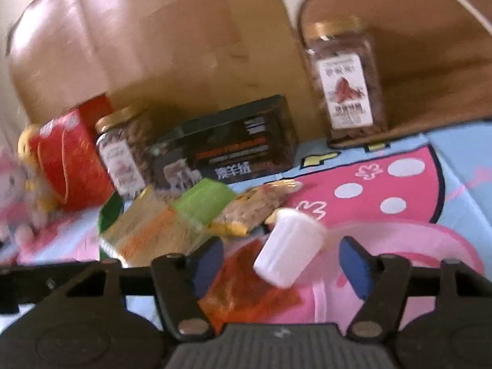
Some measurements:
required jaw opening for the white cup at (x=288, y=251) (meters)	0.035
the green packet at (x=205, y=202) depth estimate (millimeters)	316
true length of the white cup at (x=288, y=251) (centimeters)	5.3
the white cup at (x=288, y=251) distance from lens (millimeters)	190
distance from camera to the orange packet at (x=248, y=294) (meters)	0.192
